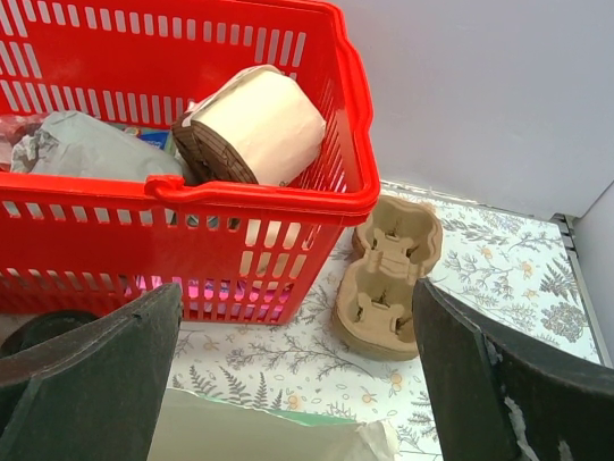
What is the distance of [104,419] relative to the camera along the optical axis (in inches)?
3.61

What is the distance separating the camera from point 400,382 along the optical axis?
1.584ft

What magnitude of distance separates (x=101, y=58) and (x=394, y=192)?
1.429ft

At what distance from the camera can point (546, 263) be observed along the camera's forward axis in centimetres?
63.3

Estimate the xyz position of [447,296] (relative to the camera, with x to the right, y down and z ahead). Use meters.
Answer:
(0.040, 0.019, 0.127)

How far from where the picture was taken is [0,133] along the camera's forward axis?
51.8 centimetres

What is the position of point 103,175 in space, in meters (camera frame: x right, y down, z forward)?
(-0.178, -0.048, 0.387)

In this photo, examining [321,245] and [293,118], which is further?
[293,118]

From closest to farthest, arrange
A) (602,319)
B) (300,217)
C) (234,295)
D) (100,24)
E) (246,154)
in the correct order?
(300,217), (246,154), (234,295), (100,24), (602,319)

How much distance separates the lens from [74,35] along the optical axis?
0.500 metres

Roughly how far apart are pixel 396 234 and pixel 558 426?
52.7 cm

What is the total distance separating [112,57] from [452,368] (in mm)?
542

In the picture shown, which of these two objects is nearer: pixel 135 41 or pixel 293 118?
pixel 293 118

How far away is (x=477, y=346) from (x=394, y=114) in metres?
0.565

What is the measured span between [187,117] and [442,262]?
0.379 m

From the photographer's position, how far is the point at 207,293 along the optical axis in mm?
433

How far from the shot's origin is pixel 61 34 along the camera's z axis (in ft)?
1.634

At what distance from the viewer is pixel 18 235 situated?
33.2cm

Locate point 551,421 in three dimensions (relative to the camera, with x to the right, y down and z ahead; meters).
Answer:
(0.037, 0.029, 0.068)

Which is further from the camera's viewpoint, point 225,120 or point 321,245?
point 225,120

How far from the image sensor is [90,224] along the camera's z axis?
0.321 meters

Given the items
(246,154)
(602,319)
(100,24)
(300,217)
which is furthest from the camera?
(602,319)

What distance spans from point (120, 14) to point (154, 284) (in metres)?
0.305
